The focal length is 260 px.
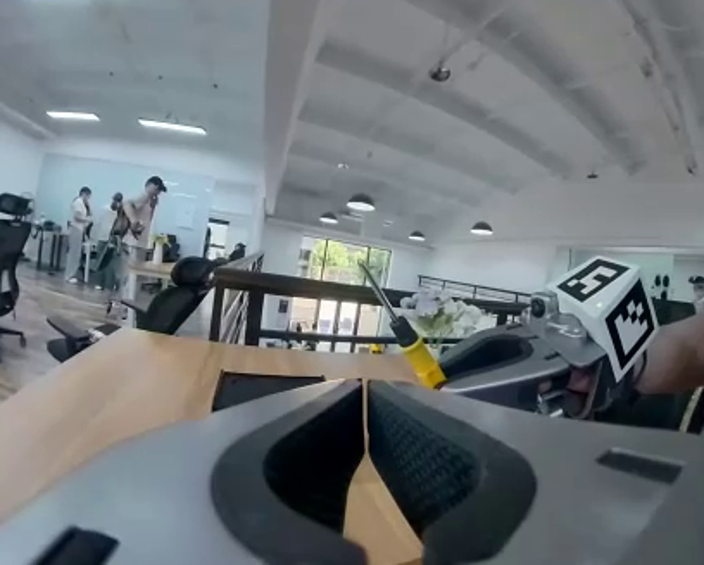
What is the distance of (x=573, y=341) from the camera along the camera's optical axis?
0.163m

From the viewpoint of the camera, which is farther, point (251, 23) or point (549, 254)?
point (549, 254)

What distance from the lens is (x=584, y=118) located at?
7.907ft

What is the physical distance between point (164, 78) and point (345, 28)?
132.36 inches

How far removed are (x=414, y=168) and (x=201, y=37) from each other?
180.72 inches

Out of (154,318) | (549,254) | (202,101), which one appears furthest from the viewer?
(549,254)

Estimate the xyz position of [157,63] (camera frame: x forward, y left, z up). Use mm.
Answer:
(2748, 3160, 3351)

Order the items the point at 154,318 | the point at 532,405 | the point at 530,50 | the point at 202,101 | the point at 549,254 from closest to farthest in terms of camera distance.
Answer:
the point at 532,405 → the point at 154,318 → the point at 530,50 → the point at 202,101 → the point at 549,254

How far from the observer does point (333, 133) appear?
450.7 centimetres

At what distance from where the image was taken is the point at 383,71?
9.540 feet

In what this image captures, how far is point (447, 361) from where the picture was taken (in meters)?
0.214

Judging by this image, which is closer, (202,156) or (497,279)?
(202,156)

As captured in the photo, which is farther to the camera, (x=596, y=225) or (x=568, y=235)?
(x=568, y=235)

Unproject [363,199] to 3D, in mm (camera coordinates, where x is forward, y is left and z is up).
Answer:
(4572, -197, 1507)

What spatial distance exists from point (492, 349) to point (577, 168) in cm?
632.6

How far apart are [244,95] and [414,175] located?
388.8 cm

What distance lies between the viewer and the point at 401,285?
21.260 ft

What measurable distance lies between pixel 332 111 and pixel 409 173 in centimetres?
232.2

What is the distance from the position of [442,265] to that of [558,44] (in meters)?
5.299

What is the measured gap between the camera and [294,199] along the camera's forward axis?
19.699 feet

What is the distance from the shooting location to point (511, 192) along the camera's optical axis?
17.672 ft

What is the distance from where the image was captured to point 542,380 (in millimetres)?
159

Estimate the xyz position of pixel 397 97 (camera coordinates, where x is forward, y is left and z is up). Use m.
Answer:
(3.344, -0.677, 2.802)
